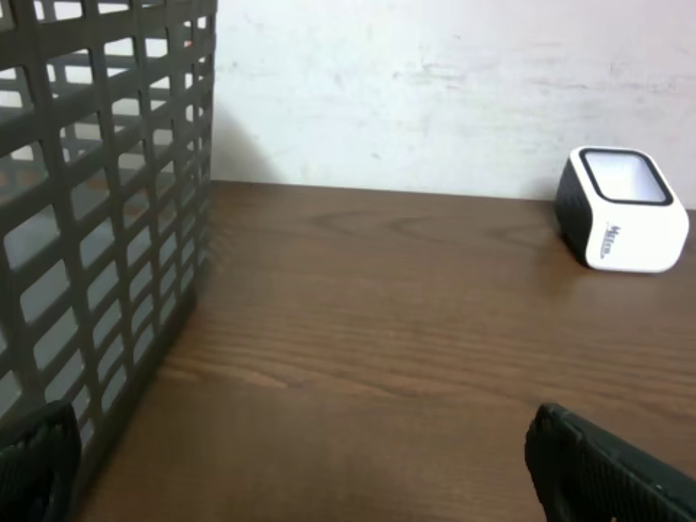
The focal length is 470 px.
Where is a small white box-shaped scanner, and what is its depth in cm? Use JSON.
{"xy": [621, 212], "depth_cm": 43.2}
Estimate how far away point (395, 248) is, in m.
0.488
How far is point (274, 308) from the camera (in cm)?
39.8
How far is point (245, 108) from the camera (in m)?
0.565
